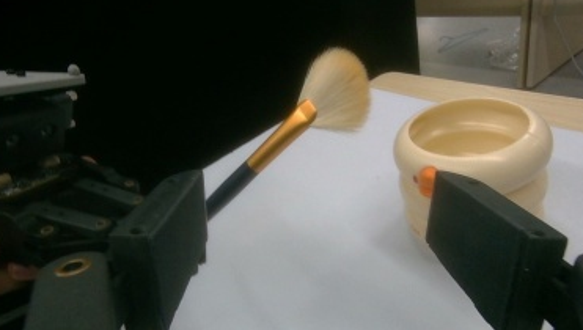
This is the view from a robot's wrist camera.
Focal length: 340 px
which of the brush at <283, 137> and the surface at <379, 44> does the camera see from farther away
The surface at <379, 44>.
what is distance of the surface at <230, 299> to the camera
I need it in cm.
Approx. 30.9 cm.
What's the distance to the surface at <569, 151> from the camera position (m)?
Approx. 0.325 m.
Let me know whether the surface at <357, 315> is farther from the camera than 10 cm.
Yes.
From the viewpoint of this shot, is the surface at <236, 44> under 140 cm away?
Yes.
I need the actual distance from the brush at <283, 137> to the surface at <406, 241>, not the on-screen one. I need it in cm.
Approx. 21.8 cm.
